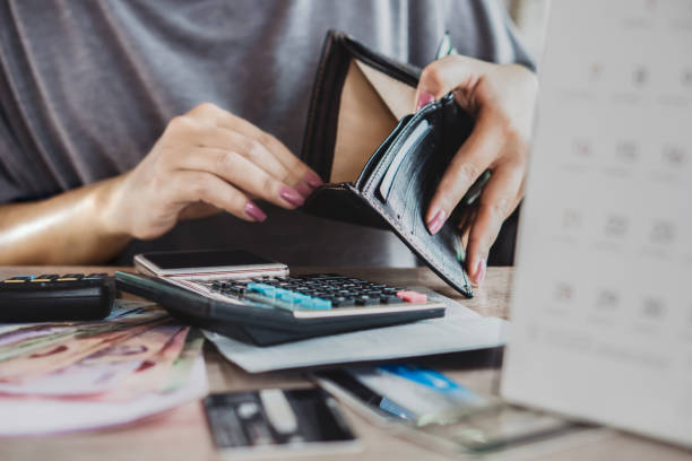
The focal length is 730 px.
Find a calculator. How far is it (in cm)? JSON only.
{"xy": [278, 301], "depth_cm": 42.2}
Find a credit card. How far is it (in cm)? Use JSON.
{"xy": [277, 422], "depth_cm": 32.0}
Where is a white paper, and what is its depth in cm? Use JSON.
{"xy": [372, 342], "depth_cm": 40.4}
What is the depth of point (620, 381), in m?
0.31
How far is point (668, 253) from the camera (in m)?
0.31
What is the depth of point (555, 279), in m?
0.32
